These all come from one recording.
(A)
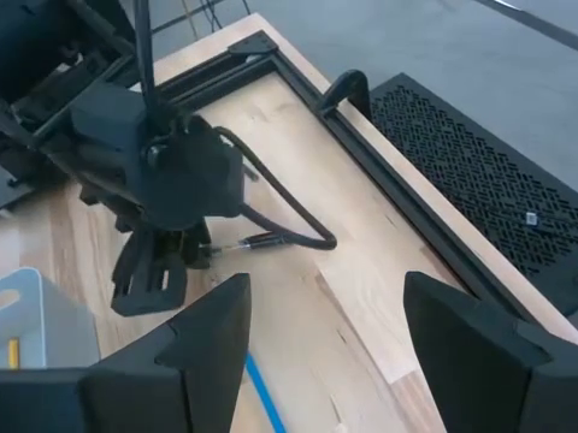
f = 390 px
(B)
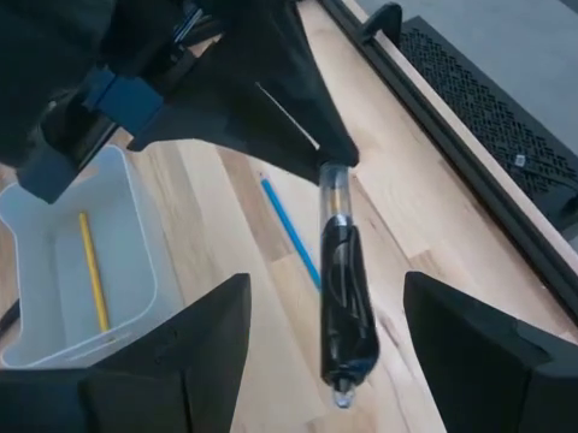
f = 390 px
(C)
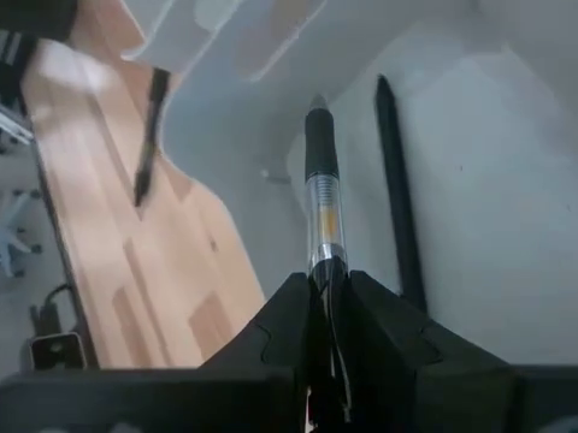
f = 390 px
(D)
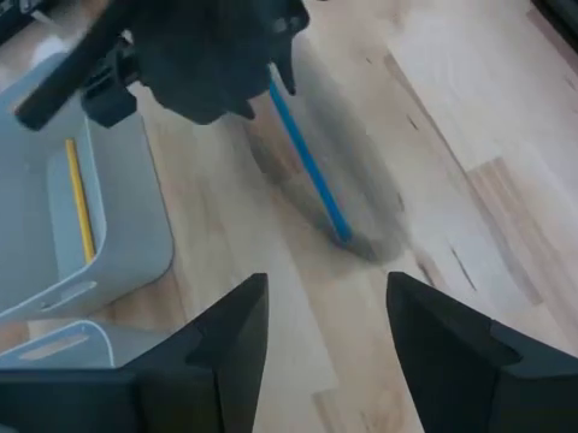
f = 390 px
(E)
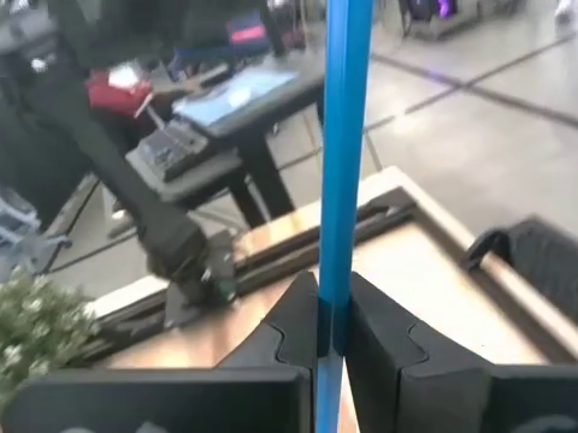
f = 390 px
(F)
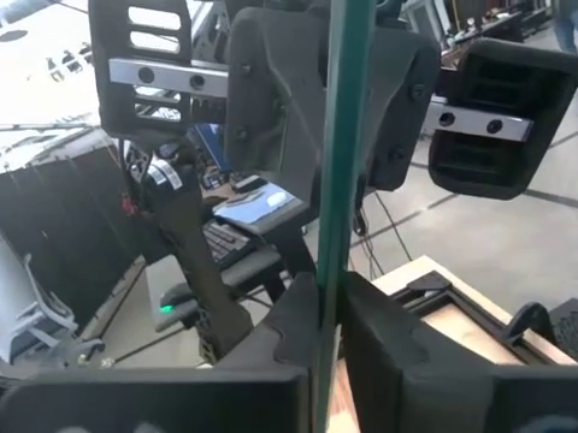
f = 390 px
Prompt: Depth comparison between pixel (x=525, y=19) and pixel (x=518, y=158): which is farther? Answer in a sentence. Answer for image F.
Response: Measured from the camera, the farther of pixel (x=525, y=19) and pixel (x=518, y=158) is pixel (x=525, y=19).

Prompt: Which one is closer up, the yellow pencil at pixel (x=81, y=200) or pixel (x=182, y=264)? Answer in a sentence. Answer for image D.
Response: The nearer to the camera, of the yellow pencil at pixel (x=81, y=200) and pixel (x=182, y=264), is pixel (x=182, y=264).

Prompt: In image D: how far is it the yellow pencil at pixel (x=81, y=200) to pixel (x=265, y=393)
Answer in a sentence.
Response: The distance separating the yellow pencil at pixel (x=81, y=200) and pixel (x=265, y=393) is roughly 24.7 cm.

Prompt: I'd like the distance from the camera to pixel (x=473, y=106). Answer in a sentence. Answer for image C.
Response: By my estimate, pixel (x=473, y=106) is 16.6 cm from the camera.

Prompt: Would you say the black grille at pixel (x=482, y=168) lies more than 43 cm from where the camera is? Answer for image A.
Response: Yes

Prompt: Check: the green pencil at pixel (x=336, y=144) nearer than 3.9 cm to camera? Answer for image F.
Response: No

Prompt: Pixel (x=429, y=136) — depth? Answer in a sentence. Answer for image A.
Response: The distance between the camera and pixel (x=429, y=136) comes out to 78.5 cm.

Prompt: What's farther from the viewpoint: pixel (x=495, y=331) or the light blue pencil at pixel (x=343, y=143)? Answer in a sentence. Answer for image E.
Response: Of pixel (x=495, y=331) and the light blue pencil at pixel (x=343, y=143), the camera is farther from pixel (x=495, y=331).

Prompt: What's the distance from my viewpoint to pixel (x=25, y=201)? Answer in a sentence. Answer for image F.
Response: Relative to the camera, pixel (x=25, y=201) sits at a depth of 362.6 cm.

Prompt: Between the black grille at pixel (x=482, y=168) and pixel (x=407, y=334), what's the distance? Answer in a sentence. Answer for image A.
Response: As the crow flies, the black grille at pixel (x=482, y=168) to pixel (x=407, y=334) is 50.6 cm.

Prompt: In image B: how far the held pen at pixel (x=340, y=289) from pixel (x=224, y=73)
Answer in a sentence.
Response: The distance from the held pen at pixel (x=340, y=289) to pixel (x=224, y=73) is 8.0 cm.

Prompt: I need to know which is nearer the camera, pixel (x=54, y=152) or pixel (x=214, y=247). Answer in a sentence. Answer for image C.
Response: Between pixel (x=54, y=152) and pixel (x=214, y=247), the one that comes first in depth is pixel (x=214, y=247).

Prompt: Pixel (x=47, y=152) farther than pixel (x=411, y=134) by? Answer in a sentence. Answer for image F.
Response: The distance from the camera to pixel (x=47, y=152) exceeds that to pixel (x=411, y=134) by 391.6 cm.

